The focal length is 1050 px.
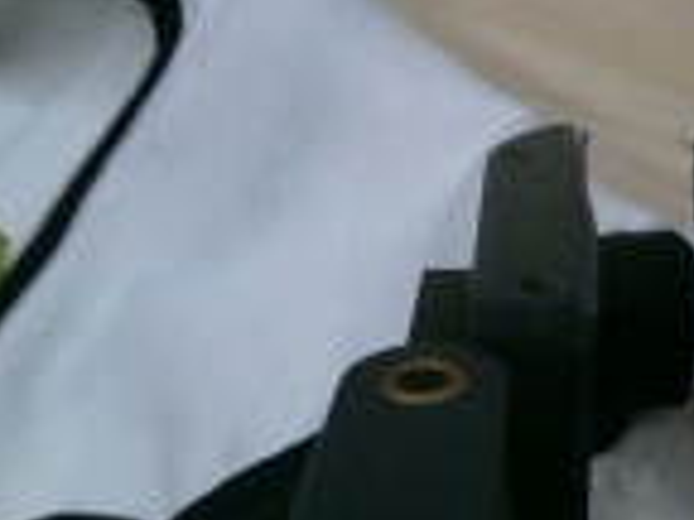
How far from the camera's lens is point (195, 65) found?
7.77 inches

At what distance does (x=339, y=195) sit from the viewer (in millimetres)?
172

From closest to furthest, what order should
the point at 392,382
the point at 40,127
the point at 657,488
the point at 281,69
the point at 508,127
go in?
the point at 392,382, the point at 657,488, the point at 508,127, the point at 281,69, the point at 40,127

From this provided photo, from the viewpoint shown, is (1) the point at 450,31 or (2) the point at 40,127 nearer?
(1) the point at 450,31

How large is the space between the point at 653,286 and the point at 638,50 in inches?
3.86

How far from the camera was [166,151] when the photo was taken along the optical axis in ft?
0.643

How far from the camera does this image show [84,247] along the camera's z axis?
0.198 m

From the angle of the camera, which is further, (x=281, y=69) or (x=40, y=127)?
(x=40, y=127)

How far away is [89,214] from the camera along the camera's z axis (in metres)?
0.201

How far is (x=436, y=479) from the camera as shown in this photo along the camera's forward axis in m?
0.062

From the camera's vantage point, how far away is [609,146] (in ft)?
0.549

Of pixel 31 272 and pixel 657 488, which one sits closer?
pixel 657 488

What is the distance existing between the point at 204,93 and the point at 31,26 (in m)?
0.055

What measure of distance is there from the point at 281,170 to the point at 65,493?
0.195 ft

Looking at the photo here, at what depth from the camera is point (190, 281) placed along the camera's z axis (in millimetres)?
183

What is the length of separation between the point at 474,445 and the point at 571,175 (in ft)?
0.112

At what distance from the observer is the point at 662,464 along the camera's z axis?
10.9 centimetres

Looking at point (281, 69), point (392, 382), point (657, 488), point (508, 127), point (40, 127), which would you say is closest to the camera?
point (392, 382)

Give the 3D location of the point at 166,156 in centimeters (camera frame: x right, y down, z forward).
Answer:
(-3.1, -1.9, 19.6)

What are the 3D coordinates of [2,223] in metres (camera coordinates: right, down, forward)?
(-0.063, -0.008, 0.211)

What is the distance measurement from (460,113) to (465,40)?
0.029 metres

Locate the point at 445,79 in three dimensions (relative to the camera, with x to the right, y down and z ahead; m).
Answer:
(0.016, -0.029, 0.169)
